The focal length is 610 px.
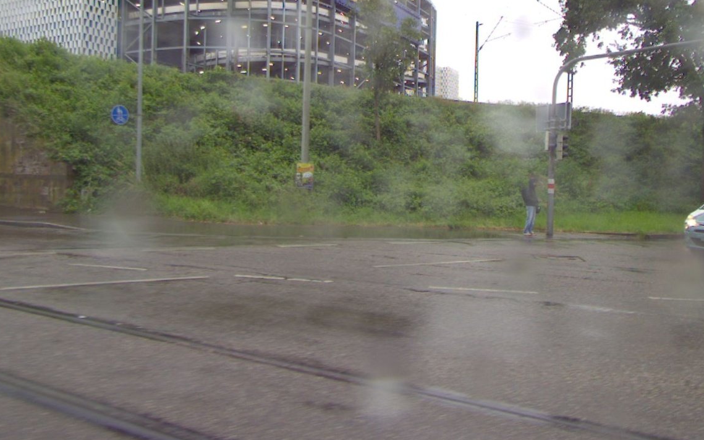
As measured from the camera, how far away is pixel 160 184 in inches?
809

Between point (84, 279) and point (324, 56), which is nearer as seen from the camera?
point (84, 279)

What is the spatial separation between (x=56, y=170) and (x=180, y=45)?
153 ft

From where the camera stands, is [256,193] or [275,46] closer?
[256,193]

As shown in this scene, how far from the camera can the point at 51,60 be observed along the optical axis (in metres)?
24.8

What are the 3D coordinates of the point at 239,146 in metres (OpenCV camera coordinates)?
(-4.52, -2.86, 24.26)

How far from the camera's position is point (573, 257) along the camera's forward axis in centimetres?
1208

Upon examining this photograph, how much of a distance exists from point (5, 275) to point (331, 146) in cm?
1983

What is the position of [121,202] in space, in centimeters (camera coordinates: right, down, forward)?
(-738, -55, 1942)

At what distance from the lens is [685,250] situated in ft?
45.5

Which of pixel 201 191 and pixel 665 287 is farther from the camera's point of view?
pixel 201 191

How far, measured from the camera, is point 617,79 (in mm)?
38860

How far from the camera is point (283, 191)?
2025cm

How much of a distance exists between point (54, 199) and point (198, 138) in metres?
5.41

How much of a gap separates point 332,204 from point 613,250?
9.36 metres

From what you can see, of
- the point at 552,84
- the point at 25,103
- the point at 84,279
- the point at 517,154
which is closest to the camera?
the point at 84,279

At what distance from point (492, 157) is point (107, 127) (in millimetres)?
18169

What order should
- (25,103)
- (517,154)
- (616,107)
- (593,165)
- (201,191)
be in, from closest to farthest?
(201,191) < (25,103) < (517,154) < (593,165) < (616,107)

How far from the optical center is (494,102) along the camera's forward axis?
37.3 metres

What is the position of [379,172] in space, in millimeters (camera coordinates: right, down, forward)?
(1047, -1746, 22934)

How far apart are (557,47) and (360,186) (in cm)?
2045

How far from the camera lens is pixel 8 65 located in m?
24.1

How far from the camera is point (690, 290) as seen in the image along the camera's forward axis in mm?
8587
